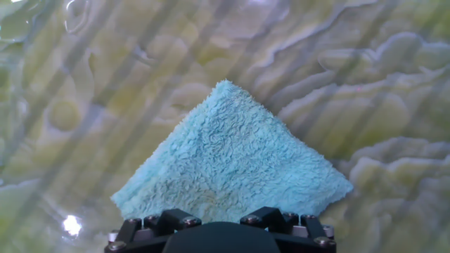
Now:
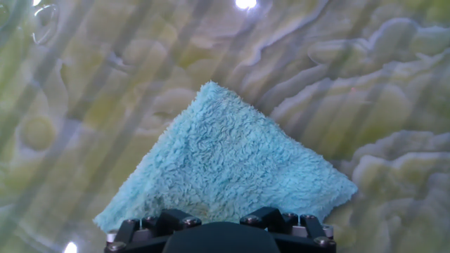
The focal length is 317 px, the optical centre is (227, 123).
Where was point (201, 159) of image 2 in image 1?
[212, 151]
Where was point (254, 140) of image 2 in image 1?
[261, 137]
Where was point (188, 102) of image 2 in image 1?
[203, 96]
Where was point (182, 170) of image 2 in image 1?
[194, 159]
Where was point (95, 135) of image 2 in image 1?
[117, 121]
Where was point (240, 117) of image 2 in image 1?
[250, 115]
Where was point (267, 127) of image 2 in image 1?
[274, 126]
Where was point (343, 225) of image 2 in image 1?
[338, 219]
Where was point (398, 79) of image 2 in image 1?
[400, 89]
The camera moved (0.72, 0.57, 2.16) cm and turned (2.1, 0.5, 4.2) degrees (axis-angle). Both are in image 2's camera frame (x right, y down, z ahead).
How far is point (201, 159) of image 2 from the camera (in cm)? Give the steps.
Match in image 1: (212, 151)
Lens distortion: small
Corrected for the turn = (212, 151) rotated by (-2.1, -0.5, -4.2) degrees = (212, 164)
Disparity in x = 212 - 201 = 11 px
Pixels from centre = 212 - 227 = -15 px
Depth = (focal length * move right - pixels from centre * move ahead) / disparity = (317 * 0.72 - (-15) * 2.16) / 11 = (228.24 - (-32.4)) / 11 = 260.64 / 11 = 23.7 cm
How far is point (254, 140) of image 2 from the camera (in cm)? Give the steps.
Match in image 1: (261, 137)
Lens distortion: small
Corrected for the turn = (261, 137) rotated by (-2.1, -0.5, -4.2) degrees = (260, 146)
Disparity in x = 260 - 254 = 6 px, too small to triangulate
Estimated depth ~ 24.0 cm
